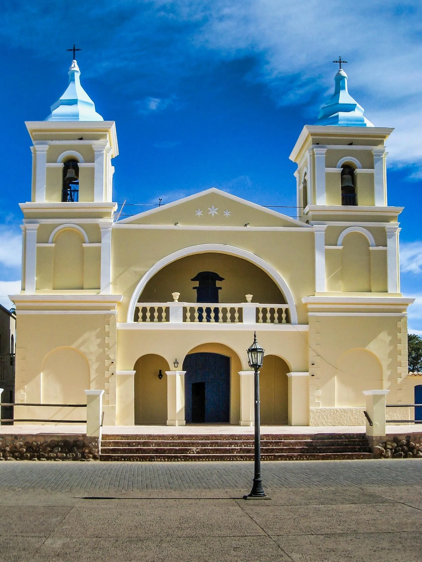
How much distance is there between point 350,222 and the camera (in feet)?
73.8

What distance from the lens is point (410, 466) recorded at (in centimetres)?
1605

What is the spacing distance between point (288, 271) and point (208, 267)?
3.03 metres

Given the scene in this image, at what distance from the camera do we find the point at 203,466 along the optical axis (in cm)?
1617

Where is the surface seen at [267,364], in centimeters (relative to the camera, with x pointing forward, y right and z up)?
(2295, 187, -276)

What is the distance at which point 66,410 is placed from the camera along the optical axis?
20.4 meters

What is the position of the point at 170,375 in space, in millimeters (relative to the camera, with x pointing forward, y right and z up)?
(21172, -1245, -2870)

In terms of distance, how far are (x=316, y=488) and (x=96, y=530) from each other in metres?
4.97

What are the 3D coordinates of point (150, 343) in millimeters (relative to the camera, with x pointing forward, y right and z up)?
(21250, -1840, -1918)

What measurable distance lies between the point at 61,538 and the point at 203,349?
1338 centimetres

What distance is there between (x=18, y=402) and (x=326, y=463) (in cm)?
945

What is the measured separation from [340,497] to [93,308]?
432 inches

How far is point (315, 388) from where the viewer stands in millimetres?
21281

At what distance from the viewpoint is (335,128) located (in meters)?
22.7

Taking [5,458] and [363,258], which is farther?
[363,258]

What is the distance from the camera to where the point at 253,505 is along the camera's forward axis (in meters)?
11.6

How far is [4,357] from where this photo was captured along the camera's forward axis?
25.7 metres

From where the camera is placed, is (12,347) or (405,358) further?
(12,347)

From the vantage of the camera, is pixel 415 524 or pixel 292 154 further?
pixel 292 154

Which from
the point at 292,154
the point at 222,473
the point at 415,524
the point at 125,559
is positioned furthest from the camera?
the point at 292,154

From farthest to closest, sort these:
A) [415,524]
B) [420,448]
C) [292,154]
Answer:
[292,154]
[420,448]
[415,524]

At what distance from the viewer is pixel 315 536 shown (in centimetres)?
943

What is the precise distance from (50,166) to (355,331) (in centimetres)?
1096
